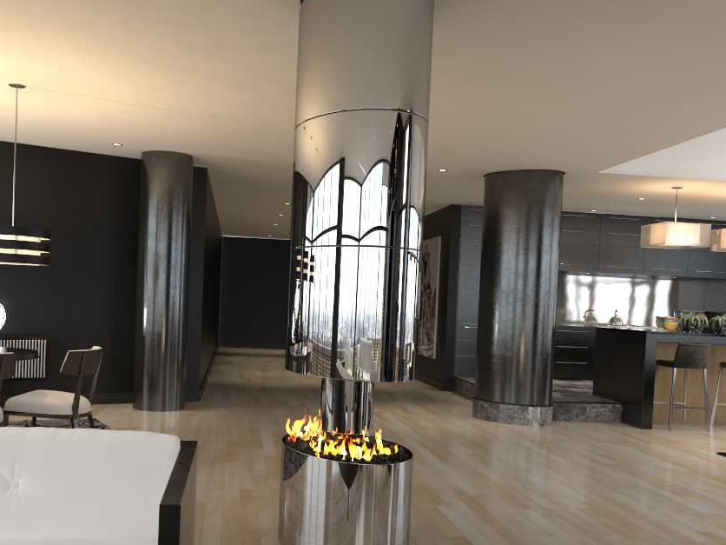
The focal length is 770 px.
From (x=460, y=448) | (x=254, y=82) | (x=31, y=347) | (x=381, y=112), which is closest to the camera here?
(x=381, y=112)

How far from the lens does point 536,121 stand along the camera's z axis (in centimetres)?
624

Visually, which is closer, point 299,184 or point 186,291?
point 299,184

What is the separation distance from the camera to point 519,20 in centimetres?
411

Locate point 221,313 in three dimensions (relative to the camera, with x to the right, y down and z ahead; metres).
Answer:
(-3.49, 1.01, 18.79)

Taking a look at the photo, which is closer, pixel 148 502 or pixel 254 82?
pixel 148 502

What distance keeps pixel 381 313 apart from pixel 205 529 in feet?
5.30

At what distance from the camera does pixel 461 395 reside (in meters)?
10.7

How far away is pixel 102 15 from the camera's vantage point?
4227mm

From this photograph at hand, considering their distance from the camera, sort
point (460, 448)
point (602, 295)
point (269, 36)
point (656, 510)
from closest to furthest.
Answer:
point (269, 36) < point (656, 510) < point (460, 448) < point (602, 295)

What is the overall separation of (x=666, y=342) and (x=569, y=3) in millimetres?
5503

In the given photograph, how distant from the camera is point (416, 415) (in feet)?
28.2

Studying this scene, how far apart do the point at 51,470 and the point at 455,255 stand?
9.37 metres

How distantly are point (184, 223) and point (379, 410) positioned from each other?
3.05 m

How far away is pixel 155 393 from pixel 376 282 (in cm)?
525

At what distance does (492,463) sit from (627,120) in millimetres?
2877

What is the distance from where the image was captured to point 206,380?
416 inches

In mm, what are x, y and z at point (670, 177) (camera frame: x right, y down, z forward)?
(3329, -1015, 8520)

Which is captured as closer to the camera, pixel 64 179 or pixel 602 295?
pixel 64 179

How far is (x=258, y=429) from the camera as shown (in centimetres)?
713

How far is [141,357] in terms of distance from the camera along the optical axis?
7.99 m

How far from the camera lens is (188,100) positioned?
5.97m

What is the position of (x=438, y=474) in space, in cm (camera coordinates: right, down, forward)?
(56, 149, 560)
